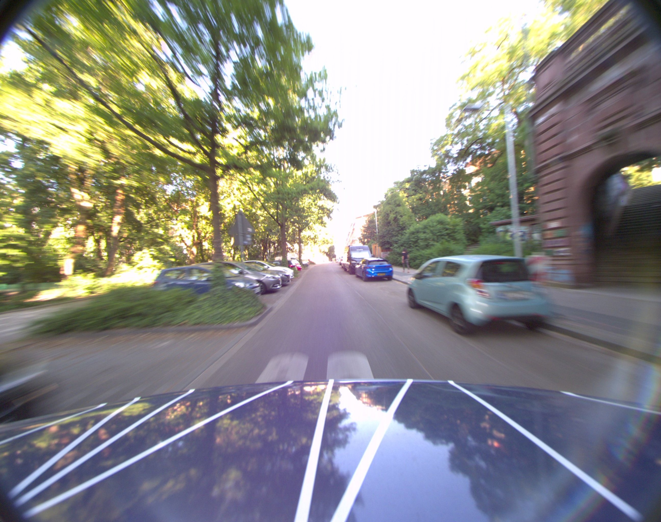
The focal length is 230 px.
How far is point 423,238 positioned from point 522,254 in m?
8.02

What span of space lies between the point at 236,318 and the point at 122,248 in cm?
1706

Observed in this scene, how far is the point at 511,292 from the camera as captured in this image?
4.02 m

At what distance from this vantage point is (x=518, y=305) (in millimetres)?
3978

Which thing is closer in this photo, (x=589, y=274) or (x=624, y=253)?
(x=589, y=274)

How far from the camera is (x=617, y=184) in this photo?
1278 centimetres

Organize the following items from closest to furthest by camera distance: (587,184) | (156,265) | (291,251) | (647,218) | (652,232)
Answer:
(587,184) → (652,232) → (647,218) → (156,265) → (291,251)

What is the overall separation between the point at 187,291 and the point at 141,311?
81.5 inches

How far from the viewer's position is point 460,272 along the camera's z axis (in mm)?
4561

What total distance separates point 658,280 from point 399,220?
18.0 meters

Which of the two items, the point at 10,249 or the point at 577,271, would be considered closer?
the point at 577,271

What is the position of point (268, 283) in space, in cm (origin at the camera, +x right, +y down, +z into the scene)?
(-285, 88, 1055)

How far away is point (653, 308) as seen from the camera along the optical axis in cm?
536

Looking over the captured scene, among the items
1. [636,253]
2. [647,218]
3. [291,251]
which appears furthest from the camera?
[291,251]

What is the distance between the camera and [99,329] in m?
5.21

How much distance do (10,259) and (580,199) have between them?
830 inches

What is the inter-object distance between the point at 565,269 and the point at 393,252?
20.6m

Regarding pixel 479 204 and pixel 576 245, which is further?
pixel 479 204

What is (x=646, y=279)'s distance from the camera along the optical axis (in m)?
7.41

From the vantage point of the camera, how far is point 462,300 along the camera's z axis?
4.28 m

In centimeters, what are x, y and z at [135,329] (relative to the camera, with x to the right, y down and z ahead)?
(-452, 152, 535)

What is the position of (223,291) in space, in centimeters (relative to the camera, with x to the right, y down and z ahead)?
(-296, 77, 632)

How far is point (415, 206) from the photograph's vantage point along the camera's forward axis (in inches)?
1307
